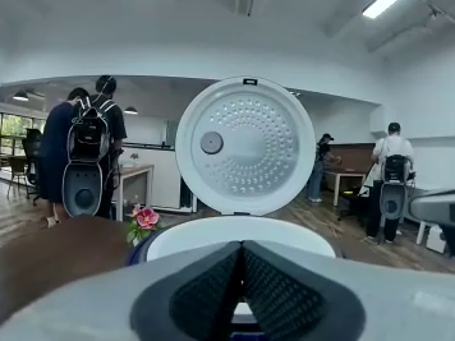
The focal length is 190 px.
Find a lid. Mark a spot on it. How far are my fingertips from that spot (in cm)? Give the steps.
Where the fingertips would meet: pixel (249, 232), depth ≈ 11.0 cm
Lid: pixel (244, 138), depth ≈ 37.2 cm
Forward = object depth − fingertip depth = 37.2 − 11.0 = 26.2 cm
Right of the fingertips ≈ 0.8 cm
Down from the fingertips ≈ -6.3 cm
Straight-line distance = √(forward² + right² + down²) = √(26.2² + 0.8² + (-6.3)²) = 27.0 cm
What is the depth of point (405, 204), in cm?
219.8
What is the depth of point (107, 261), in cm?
44.9
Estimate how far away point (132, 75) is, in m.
3.10
